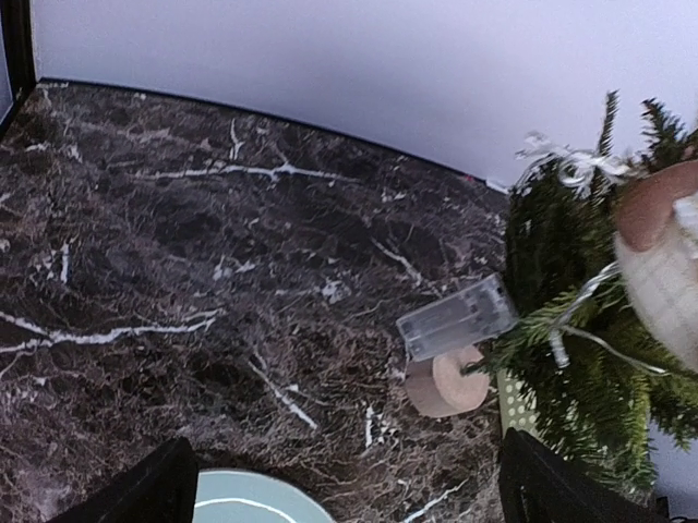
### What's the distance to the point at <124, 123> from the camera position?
36.8 cm

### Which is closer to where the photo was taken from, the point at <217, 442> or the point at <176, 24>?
The point at <217, 442>

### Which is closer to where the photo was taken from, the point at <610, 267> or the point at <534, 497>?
The point at <534, 497>

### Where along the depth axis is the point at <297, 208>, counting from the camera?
41.9 cm

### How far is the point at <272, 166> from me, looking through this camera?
43.3 cm

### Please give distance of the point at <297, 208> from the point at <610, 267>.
33.2 cm

